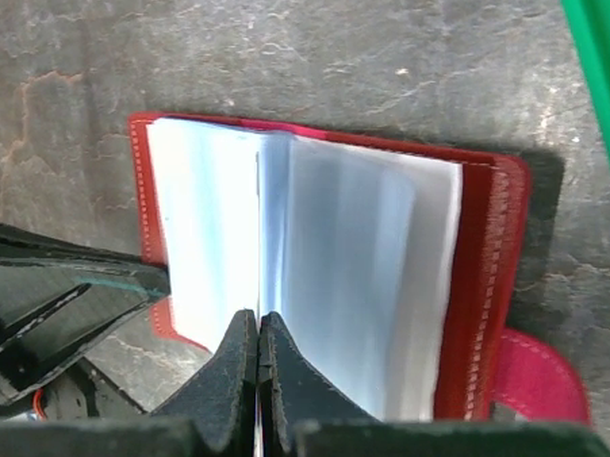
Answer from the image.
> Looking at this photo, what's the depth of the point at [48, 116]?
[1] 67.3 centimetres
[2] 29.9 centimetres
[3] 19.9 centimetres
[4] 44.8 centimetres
2
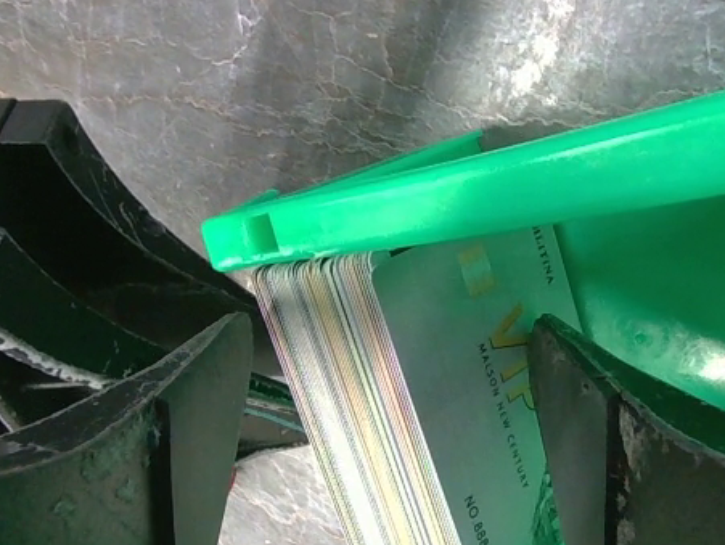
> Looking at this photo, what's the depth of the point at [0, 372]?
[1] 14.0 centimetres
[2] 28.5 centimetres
1
